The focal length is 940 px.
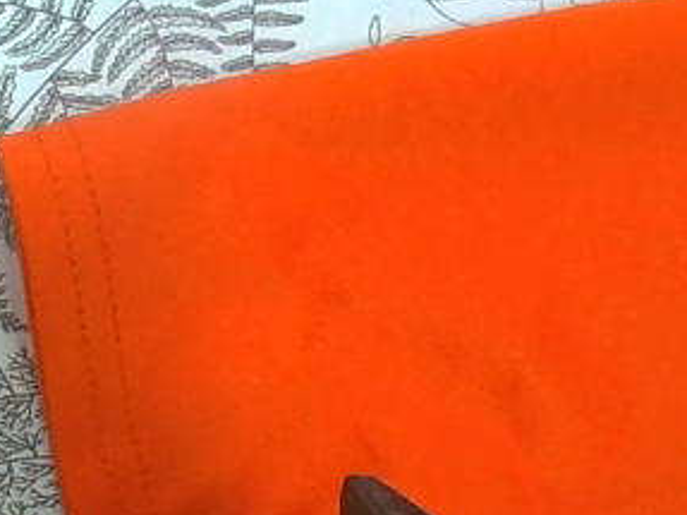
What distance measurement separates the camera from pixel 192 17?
19.9cm

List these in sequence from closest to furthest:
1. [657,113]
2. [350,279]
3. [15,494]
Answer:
1. [15,494]
2. [350,279]
3. [657,113]

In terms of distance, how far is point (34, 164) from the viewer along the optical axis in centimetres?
17.8

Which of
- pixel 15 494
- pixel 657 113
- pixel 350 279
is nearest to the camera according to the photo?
pixel 15 494

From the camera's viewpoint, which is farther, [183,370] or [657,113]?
[657,113]

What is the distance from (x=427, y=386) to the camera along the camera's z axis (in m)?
0.20

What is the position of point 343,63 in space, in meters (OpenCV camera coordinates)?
(-0.001, -0.039, 0.202)

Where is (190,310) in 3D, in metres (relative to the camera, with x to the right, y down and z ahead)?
(-0.031, 0.010, 0.187)

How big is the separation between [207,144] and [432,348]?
0.207 ft

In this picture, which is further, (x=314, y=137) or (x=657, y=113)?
(x=657, y=113)

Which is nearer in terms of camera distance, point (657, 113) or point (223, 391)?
point (223, 391)

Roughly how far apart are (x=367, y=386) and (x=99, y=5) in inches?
3.76

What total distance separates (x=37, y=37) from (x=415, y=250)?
8.9 centimetres

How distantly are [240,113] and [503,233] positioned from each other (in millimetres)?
62

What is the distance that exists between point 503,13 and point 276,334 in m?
0.09

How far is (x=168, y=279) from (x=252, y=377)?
2.7 centimetres

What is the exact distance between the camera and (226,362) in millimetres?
190

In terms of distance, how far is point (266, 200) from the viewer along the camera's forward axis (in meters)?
0.19

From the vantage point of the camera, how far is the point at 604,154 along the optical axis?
0.22 metres

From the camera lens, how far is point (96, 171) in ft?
0.59

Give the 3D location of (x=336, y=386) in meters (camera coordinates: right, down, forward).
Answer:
(-0.002, 0.027, 0.197)

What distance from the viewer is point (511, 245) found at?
0.694 ft

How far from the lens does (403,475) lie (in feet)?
0.66
